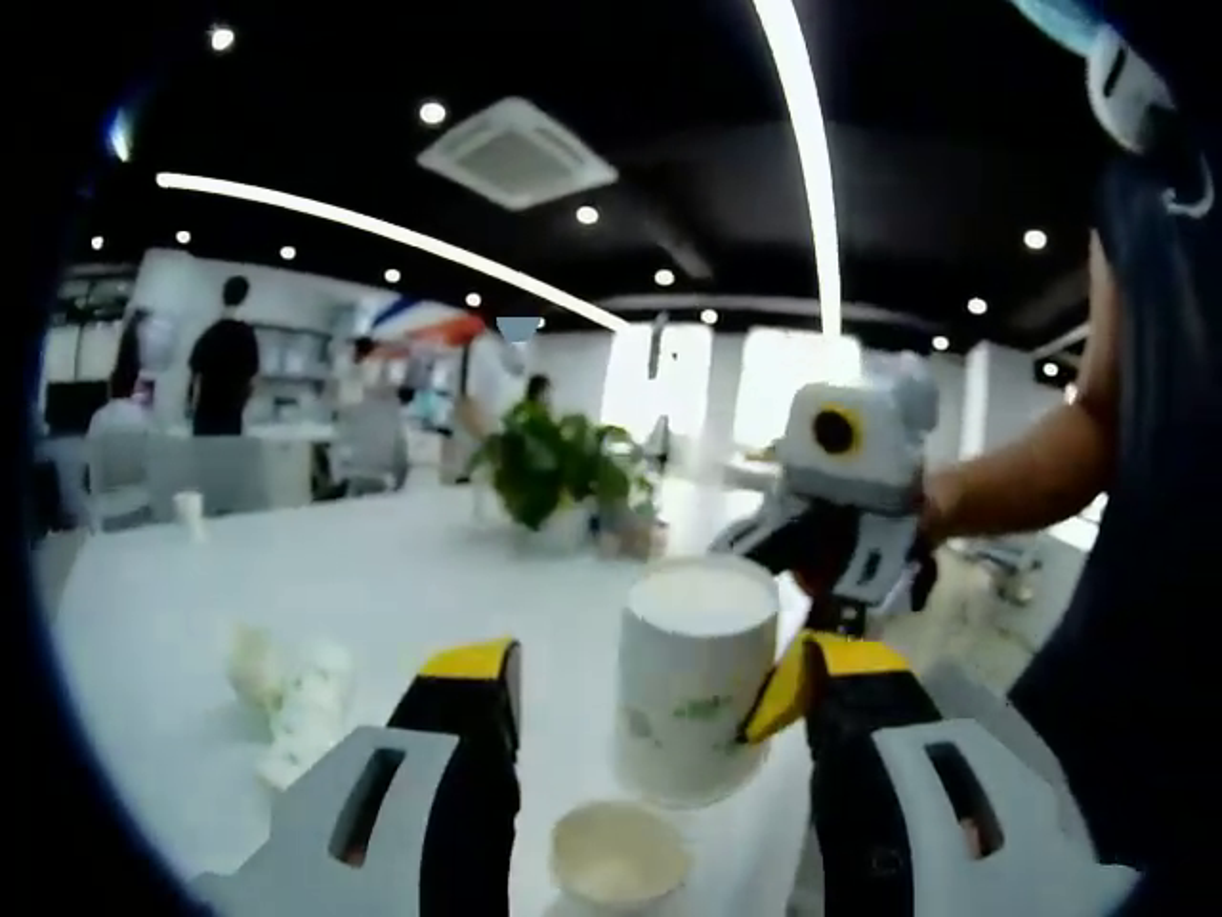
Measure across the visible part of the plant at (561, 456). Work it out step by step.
True size ≈ 29.4 cm
Edges: (492, 476), (630, 438)
Size in the image = sqrt((630 - 492)^2 + (476 - 438)^2) = 143 px
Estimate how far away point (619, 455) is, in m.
0.821
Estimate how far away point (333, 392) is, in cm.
371.8
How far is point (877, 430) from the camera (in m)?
0.171
